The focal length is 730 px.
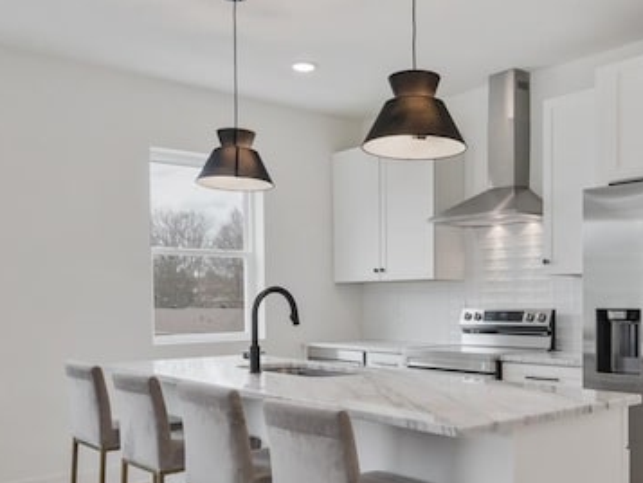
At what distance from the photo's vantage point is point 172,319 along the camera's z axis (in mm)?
5222

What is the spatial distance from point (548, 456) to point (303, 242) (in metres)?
3.88

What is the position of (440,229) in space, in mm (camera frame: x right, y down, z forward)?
(847, -81, 5159)

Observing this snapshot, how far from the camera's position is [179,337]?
17.1ft

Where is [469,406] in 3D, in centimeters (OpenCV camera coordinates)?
(44, 49, 213)

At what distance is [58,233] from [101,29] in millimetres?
1261

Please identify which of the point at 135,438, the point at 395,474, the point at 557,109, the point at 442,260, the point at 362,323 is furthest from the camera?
the point at 362,323

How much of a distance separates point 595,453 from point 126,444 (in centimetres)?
187

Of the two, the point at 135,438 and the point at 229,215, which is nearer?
the point at 135,438

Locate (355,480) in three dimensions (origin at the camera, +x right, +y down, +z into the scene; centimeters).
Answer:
(9, 63, 191)

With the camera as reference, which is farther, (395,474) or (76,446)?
(76,446)

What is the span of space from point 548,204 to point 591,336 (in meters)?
1.15

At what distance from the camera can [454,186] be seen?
5.24m

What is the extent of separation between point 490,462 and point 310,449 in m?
0.53

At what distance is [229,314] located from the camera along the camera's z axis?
217 inches

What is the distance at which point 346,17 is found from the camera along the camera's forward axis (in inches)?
156

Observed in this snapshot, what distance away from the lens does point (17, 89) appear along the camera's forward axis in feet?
15.1

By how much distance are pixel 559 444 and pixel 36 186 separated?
3.61 metres

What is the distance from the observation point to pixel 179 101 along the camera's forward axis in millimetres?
5215

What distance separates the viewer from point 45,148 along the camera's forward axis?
4670 mm

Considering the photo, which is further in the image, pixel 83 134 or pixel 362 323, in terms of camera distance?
pixel 362 323

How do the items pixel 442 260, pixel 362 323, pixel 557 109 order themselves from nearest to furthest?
pixel 557 109 < pixel 442 260 < pixel 362 323

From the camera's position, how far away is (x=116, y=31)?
14.0ft
